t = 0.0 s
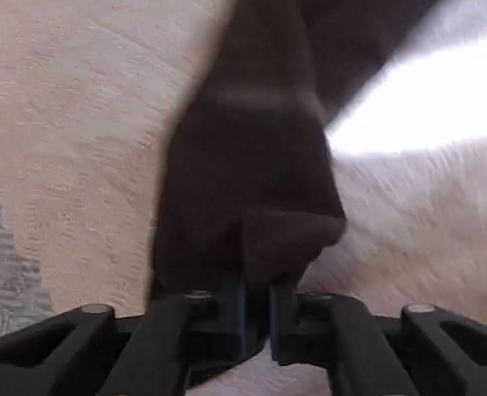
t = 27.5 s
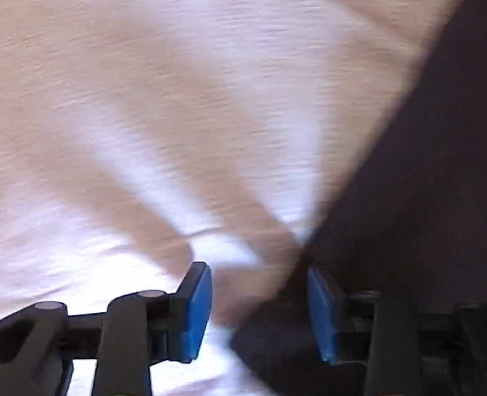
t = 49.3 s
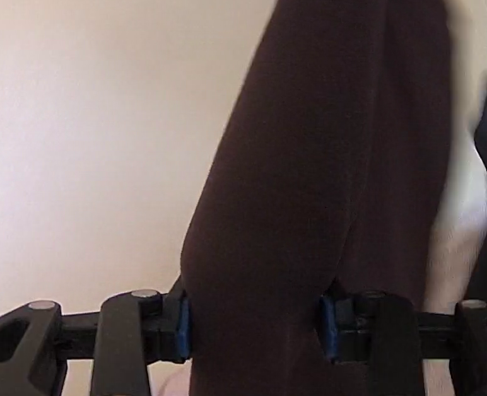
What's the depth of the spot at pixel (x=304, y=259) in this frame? 4.7 inches
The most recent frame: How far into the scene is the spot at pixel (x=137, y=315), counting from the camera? 3.9 inches
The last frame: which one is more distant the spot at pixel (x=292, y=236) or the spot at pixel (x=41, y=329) the spot at pixel (x=292, y=236)
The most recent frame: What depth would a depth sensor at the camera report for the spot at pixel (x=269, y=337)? 4.8 inches
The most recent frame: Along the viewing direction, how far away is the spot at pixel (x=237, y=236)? 4.7 inches
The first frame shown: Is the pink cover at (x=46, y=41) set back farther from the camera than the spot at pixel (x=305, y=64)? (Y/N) Y
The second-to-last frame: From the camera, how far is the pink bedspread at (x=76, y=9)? 8.2 inches
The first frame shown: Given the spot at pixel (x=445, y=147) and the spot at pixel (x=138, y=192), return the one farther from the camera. the spot at pixel (x=138, y=192)
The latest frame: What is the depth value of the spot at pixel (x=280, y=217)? 4.7 inches
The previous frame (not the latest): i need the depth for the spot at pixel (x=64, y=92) 7.9 inches
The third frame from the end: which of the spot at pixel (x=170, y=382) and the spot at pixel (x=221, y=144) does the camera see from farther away the spot at pixel (x=221, y=144)
